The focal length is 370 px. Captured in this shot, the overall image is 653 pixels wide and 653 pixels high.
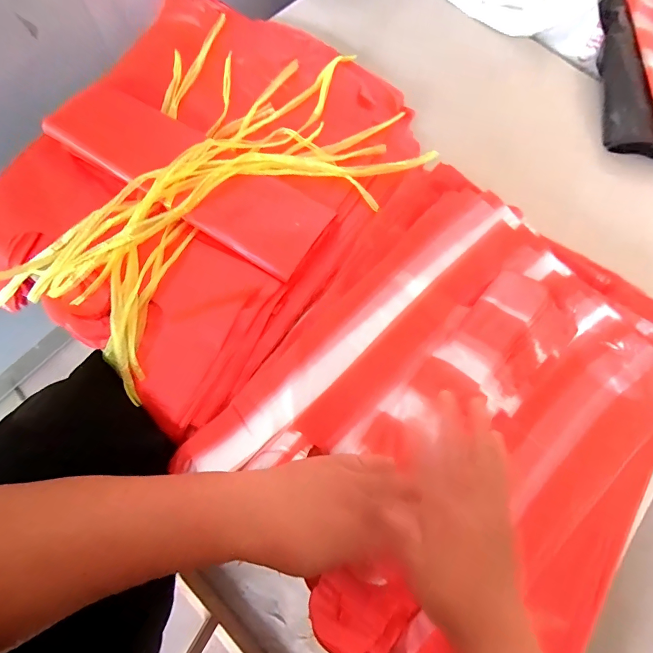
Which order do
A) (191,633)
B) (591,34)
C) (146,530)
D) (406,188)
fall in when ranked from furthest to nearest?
(191,633), (591,34), (406,188), (146,530)

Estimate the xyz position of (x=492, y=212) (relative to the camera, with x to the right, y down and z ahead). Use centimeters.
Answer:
(18.9, -13.2, 41.9)

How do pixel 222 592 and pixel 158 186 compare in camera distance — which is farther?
pixel 222 592

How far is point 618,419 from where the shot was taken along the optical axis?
1.314 ft

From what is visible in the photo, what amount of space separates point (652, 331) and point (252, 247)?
442 mm

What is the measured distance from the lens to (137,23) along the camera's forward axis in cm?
49.6

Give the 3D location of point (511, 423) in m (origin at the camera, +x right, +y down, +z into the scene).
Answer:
(0.189, 0.098, 0.393)

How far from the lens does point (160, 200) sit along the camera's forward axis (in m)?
0.418

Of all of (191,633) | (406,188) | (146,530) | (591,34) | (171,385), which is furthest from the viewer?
(191,633)

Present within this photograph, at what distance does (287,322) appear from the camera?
431 millimetres

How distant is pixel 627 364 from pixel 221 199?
48.2 cm

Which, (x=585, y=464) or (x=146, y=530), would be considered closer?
(x=146, y=530)

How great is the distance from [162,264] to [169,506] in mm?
258

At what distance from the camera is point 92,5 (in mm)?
430

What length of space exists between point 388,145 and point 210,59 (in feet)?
0.916

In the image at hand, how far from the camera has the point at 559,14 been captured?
590 millimetres

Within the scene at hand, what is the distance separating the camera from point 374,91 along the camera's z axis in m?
0.491

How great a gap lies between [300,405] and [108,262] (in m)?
0.261

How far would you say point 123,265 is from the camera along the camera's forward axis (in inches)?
15.97

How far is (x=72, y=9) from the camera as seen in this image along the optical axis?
16.42 inches

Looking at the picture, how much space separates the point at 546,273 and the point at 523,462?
20.4 cm

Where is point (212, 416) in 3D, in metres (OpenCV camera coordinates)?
(-0.121, 0.094, 0.395)

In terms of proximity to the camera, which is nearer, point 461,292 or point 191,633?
point 461,292
